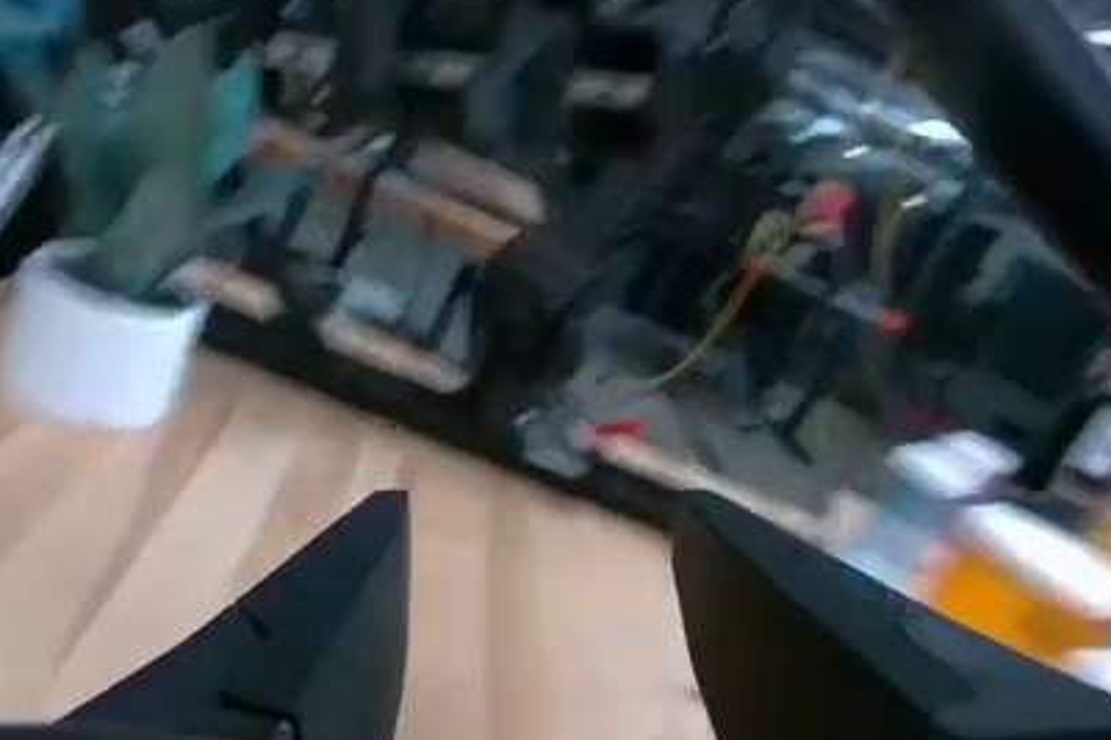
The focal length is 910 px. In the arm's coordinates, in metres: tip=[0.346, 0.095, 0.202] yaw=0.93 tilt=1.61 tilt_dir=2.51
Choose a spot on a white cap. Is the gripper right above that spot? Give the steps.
White cap: pixel (998, 527)
Where the gripper would land: below the picture
Gap right in the picture ~ 0.208 m
Gap up in the picture ~ 0.199 m
Picture right, in the arm's axes = (cos(yaw), sin(yaw)) = (cos(0.93), sin(0.93)) = (0.598, 0.802)
Picture up, in the arm's axes = (-sin(yaw), cos(yaw)) = (-0.802, 0.598)
Move = gap right * picture right + gap up * picture up = 0.208 * (0.598, 0.802) + 0.199 * (-0.802, 0.598) = (-0.035, 0.286) m
New position = tip + move = (0.346, 0.095) + (-0.035, 0.286) = (0.311, 0.381) m
Distance to move = sqrt((-0.035)**2 + 0.286**2) = 0.288 m
Lined up (within 0.02 m)? 0.288 >= 0.02, so no
